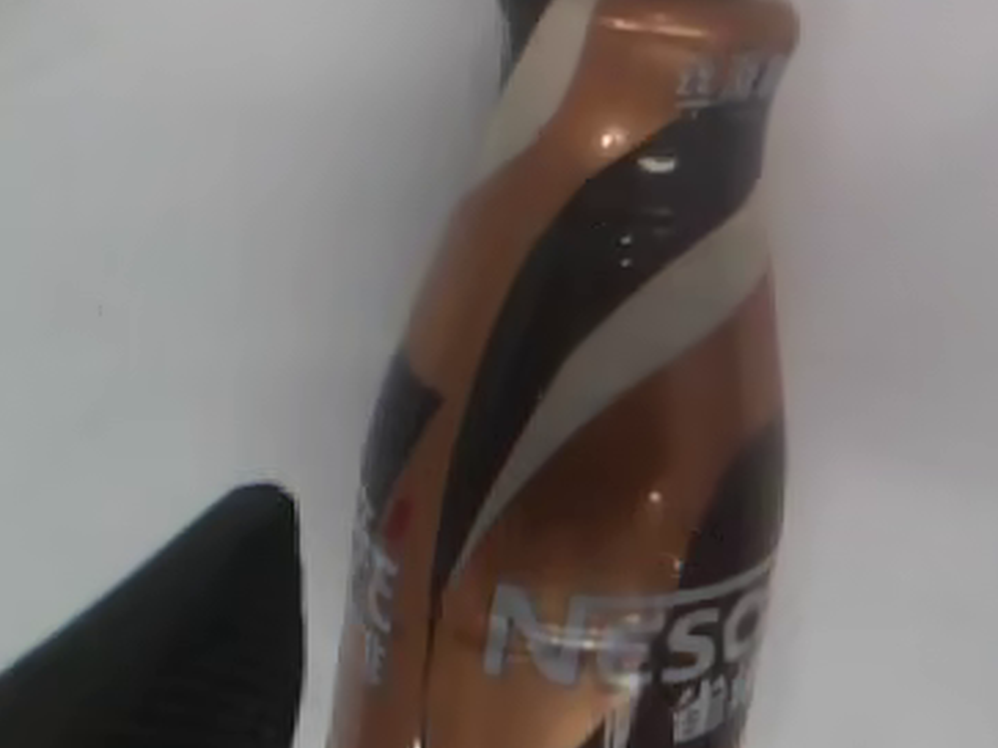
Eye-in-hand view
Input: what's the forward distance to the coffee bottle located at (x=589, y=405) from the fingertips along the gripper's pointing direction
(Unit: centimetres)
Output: 4
